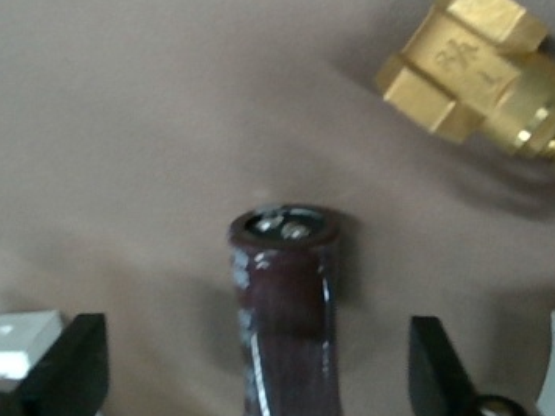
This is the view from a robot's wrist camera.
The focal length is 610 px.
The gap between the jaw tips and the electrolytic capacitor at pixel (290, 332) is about 0.7 in.
